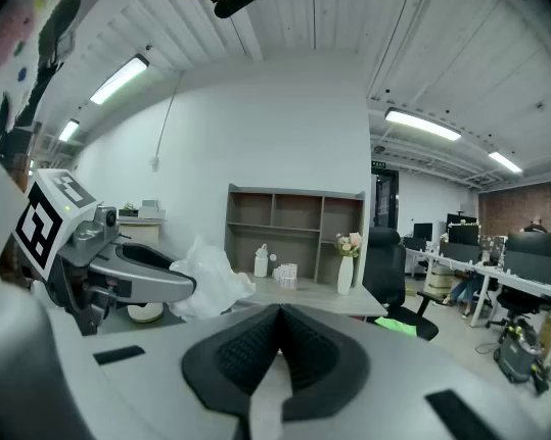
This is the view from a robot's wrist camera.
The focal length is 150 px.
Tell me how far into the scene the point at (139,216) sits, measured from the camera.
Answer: 91.5 cm
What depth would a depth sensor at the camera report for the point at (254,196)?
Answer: 110.1 cm
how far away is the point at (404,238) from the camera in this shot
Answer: 303.7 cm
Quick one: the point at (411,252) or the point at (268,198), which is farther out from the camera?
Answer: the point at (411,252)
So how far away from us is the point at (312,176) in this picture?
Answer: 103.7 cm
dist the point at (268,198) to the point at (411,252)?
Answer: 353.1 cm
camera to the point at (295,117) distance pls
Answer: 106.9 cm
